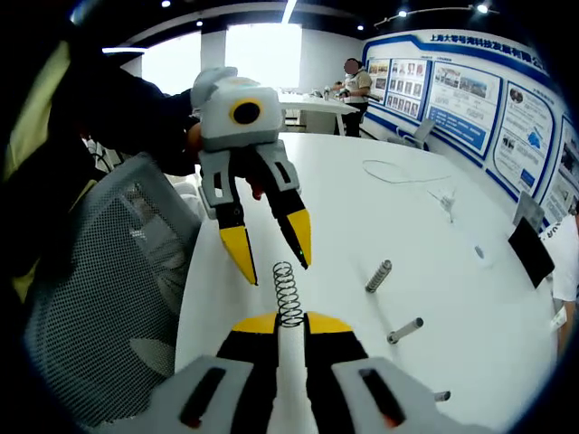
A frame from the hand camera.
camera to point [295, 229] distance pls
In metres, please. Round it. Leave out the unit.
0.16
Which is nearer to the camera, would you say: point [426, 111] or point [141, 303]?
point [141, 303]
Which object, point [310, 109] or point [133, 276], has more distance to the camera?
point [310, 109]
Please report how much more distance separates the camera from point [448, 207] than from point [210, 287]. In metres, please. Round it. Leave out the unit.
0.16
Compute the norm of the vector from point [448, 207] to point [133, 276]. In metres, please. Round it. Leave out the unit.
0.66
